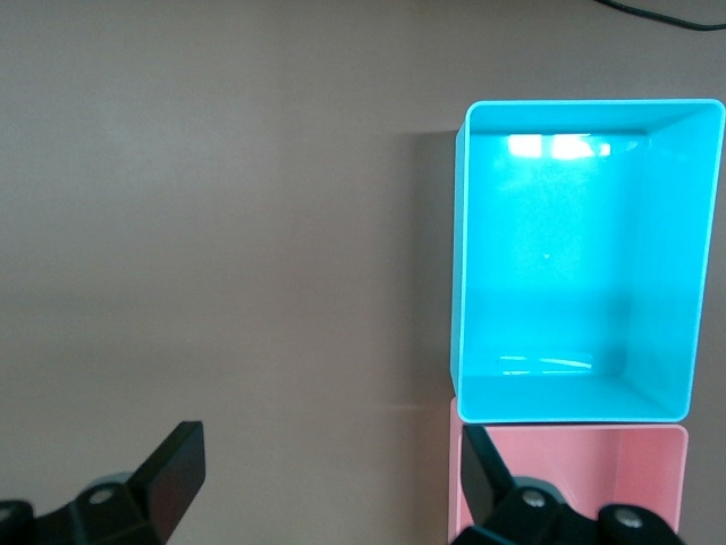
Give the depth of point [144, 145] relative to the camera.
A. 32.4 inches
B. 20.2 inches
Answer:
B.
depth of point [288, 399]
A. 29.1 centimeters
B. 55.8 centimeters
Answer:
B.
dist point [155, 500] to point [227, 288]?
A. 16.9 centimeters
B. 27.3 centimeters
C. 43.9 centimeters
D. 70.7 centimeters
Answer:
C.
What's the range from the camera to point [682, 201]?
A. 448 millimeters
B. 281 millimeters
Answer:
A.
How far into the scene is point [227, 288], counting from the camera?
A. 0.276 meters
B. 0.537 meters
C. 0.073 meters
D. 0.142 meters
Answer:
B.
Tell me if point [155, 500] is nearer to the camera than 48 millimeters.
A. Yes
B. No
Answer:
B.
